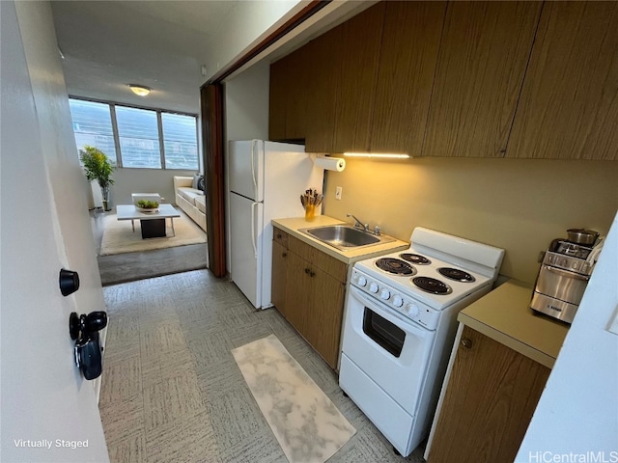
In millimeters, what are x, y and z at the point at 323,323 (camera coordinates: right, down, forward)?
(107, 660, 1808)

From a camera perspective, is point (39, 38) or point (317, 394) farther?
point (317, 394)

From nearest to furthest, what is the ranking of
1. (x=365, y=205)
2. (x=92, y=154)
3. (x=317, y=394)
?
(x=317, y=394) → (x=365, y=205) → (x=92, y=154)

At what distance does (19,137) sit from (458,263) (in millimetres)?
1874

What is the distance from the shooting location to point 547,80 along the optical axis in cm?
96

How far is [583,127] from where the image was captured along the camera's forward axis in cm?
89

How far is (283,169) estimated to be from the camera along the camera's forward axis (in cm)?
225

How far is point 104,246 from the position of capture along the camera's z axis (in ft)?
12.7

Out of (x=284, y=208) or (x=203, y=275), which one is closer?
(x=284, y=208)

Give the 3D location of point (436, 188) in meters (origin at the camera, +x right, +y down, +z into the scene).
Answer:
(0.84, -0.28, 1.66)

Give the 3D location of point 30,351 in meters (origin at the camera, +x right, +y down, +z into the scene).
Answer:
(-0.51, 0.22, 0.46)

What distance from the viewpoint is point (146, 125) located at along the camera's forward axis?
6582 millimetres

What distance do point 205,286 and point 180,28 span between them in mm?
2501

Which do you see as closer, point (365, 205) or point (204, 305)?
point (365, 205)

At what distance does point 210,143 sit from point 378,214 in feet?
6.30

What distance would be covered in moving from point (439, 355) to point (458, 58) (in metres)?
1.39

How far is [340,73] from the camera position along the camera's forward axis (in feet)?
5.85

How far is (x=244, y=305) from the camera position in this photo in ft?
8.49

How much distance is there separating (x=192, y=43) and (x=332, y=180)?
1.94m

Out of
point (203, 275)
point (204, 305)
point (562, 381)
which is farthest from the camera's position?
point (203, 275)

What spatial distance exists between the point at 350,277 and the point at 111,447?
1519mm

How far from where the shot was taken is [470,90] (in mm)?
1154

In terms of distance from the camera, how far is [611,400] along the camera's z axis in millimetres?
556
